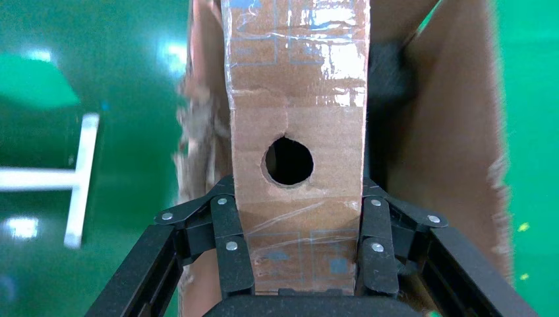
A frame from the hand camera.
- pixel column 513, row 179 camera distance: 42.3 cm
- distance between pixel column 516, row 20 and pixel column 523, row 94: 10.6 cm
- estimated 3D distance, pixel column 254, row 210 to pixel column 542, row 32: 51.6 cm
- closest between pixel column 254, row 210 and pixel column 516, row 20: pixel column 254, row 210
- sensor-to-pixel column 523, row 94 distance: 41.1 cm
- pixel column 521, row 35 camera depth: 40.7 cm
